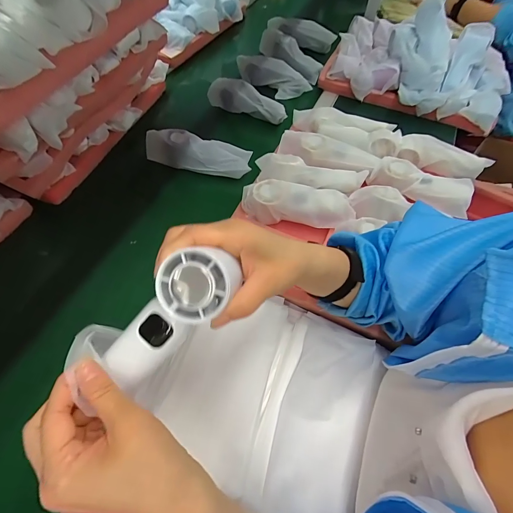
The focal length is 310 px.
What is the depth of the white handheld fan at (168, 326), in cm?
23.4
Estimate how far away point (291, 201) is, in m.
0.49
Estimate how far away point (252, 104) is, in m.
0.69
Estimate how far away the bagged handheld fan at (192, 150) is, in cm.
60.9
